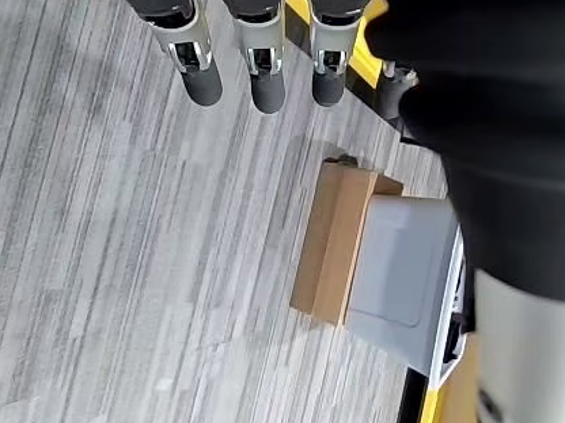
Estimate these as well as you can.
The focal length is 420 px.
distance from the spot at (390, 221) to the spot at (234, 254)? Measure in mm. Roughly is fine. Return JSON.
Answer:
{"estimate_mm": 425}
How far is the spot at (57, 285) beyond the spot at (519, 420) as seen from the camera? Measure in mm. Roughly is fine. Return JSON.
Answer:
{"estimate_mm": 592}
How far away from the viewer does the spot at (334, 378) sit? Measure in mm. Roughly is fine. Return JSON.
Answer:
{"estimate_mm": 1574}
What is the distance between the spot at (2, 262) and the spot at (107, 57), measured point to point? Measure in mm. Roughly is fine. Return JSON.
Answer:
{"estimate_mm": 326}
Please estimate how far the spot at (334, 378) lies from the spot at (519, 420). Measure in mm. Roughly is fine. Return JSON.
Answer:
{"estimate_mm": 1620}
What's nearer the camera in this picture, the spot at (390, 221) or the spot at (107, 57)? Return JSON.
Answer:
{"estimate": "spot at (107, 57)"}
From where the camera stands, is the spot at (2, 262) or the spot at (234, 254) closer? Return JSON.
Answer:
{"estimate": "spot at (2, 262)"}
